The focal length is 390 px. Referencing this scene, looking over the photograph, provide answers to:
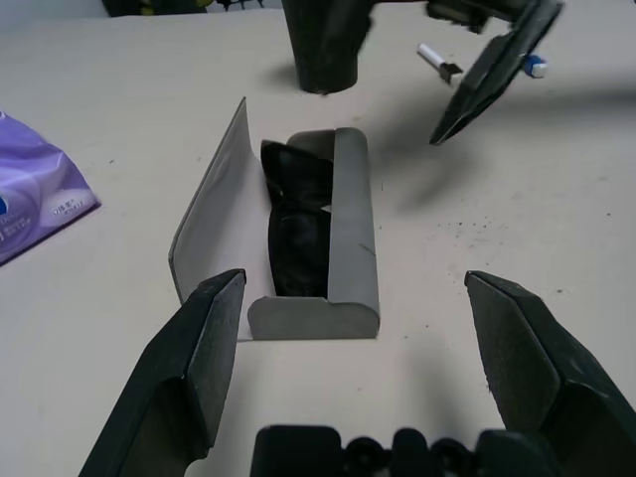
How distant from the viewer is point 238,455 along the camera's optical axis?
0.140m

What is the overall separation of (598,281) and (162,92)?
44.6cm

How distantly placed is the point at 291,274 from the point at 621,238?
0.166 metres

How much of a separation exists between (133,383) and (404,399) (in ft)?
0.347

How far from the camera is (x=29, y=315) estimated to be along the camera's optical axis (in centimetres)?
20.5

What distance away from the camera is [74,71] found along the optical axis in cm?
55.7

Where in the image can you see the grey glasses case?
(338, 238)

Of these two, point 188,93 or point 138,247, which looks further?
point 188,93

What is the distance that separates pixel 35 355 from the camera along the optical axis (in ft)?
0.606

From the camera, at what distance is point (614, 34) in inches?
15.62

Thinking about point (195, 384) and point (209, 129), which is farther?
point (209, 129)

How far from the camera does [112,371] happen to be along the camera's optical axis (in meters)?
0.173

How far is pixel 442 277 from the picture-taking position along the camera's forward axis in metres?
0.190

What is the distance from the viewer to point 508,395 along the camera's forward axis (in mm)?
91

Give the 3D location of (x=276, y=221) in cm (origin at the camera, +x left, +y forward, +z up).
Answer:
(2.3, 20.8, 1.2)

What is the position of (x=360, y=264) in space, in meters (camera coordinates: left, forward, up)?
(-0.018, 0.172, -0.010)

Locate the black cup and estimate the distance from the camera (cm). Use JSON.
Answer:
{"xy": [320, 41], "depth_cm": 34.5}

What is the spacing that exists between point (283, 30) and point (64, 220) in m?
0.462

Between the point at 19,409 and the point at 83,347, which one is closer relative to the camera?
the point at 19,409
